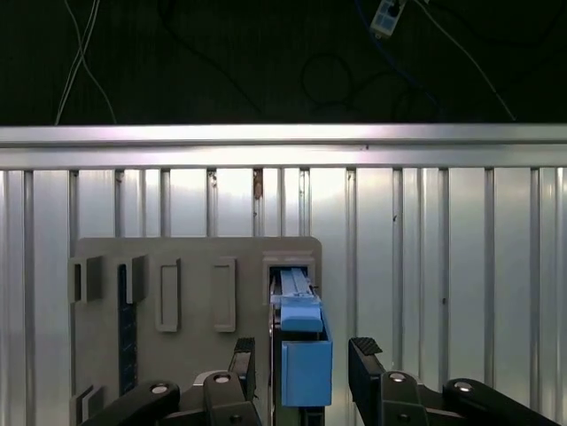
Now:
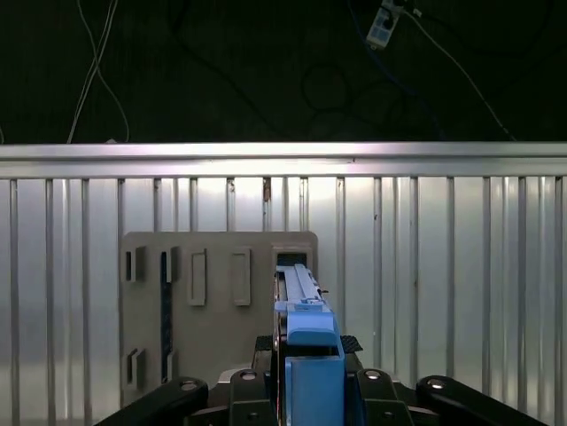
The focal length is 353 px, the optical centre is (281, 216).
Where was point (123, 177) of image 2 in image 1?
[77, 169]
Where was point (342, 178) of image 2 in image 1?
[353, 170]
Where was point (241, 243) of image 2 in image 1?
[224, 252]
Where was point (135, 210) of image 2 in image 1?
[91, 210]
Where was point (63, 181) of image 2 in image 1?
[1, 173]
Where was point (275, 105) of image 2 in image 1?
[272, 97]
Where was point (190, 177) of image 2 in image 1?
[161, 169]
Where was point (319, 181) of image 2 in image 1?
[324, 173]
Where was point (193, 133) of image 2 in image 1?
hidden
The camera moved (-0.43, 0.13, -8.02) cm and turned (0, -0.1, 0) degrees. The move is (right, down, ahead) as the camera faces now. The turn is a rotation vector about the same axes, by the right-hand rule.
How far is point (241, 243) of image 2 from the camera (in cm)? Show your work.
Same point in image 1: (224, 252)
Lens distortion: small
Without the rotation = (224, 252) rotated by (0, 0.1, 0) degrees = (225, 252)
Parallax in x = 225 − 241 = -16 px
Pixels from centre = 225 − 281 = -56 px
Depth = (focal length × move right − pixels from centre × move ahead) / parallax = (353 × (-0.43) − (-56) × (-8.02)) / (-16) = (-151.79 − 449.12) / (-16) = -600.91 / (-16) = 37.6 cm
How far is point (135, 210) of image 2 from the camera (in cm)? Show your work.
Same point in image 1: (91, 210)
Lens distortion: small
Without the rotation = (91, 210) rotated by (0, 0.1, 0) degrees = (92, 210)
Parallax in x = 92 − 135 = -43 px
Pixels from centre = 92 − 281 = -189 px
Depth = (focal length × move right − pixels from centre × move ahead) / parallax = (353 × (-0.43) − (-189) × (-8.02)) / (-43) = (-151.79 − 1515.78) / (-43) = -1667.57 / (-43) = 38.8 cm
